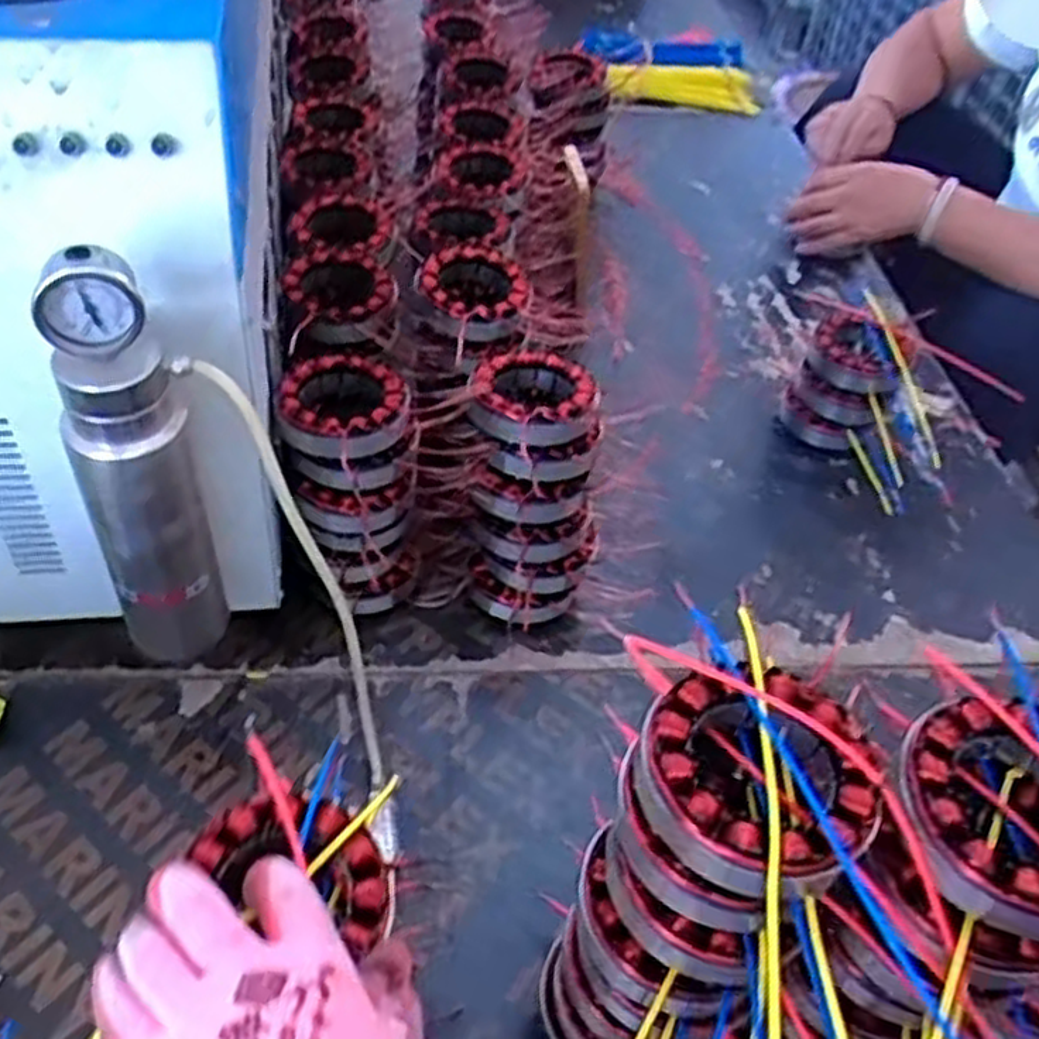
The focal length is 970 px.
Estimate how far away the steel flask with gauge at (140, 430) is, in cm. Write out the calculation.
Edges: (65, 248), (201, 657)
True size ≈ 22.8 cm
Size in the image = √((201 - 65)² + (657 - 248)²) = 431 px
Distance from the camera = focal length × true size / size in the image = 970 × 22.8 / 431 = 51.3 cm
